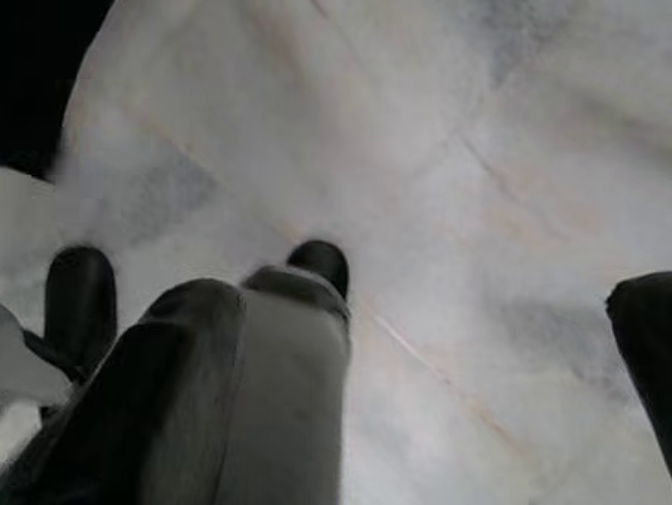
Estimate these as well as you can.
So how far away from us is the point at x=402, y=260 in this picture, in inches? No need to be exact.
23in
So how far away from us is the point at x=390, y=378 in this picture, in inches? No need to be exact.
24in
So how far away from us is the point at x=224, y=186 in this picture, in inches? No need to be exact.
23in
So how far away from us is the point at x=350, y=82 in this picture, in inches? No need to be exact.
23in
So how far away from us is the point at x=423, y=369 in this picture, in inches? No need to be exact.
24in
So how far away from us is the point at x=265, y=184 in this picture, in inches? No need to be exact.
23in
